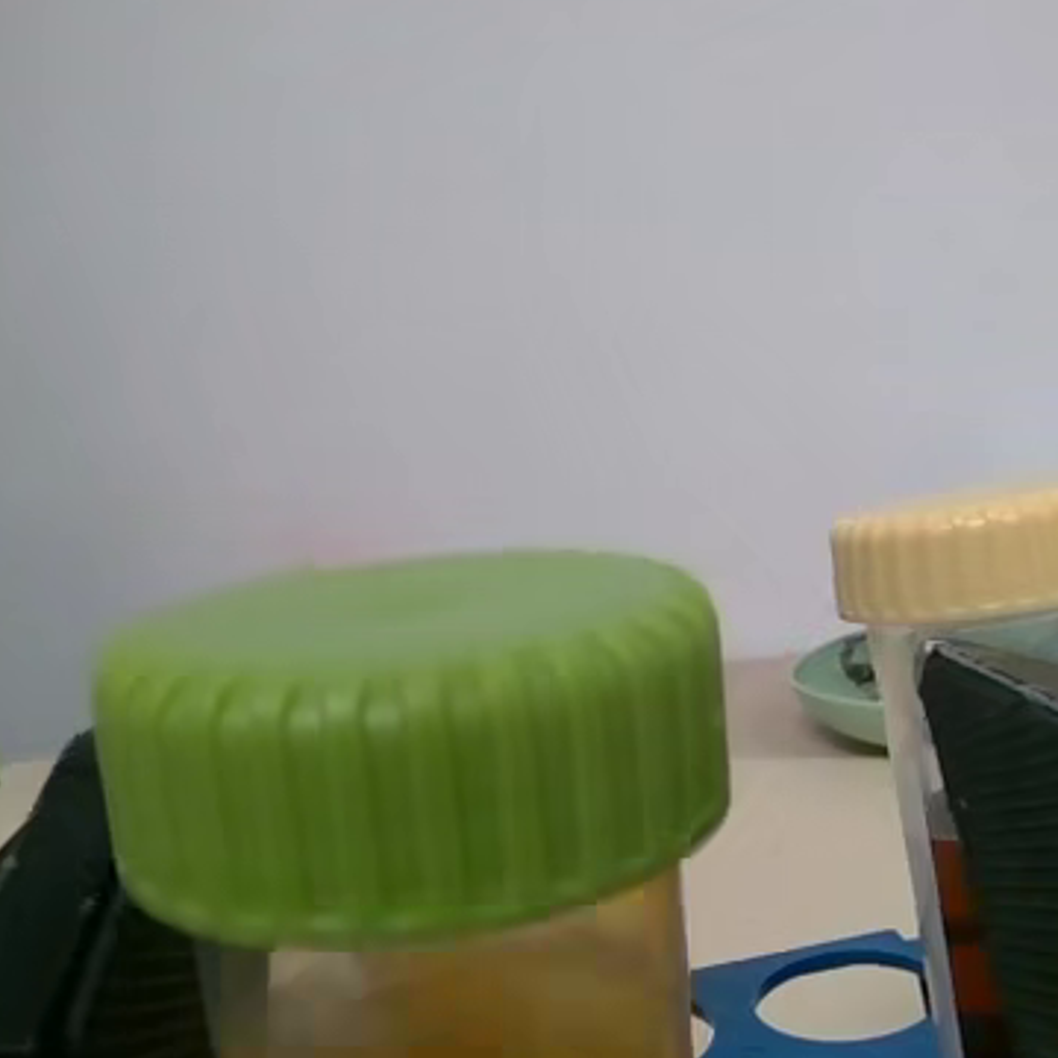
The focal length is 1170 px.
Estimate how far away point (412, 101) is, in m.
0.743
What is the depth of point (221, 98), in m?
0.789
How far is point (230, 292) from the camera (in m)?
0.817
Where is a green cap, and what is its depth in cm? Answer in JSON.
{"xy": [465, 742], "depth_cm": 5.6}
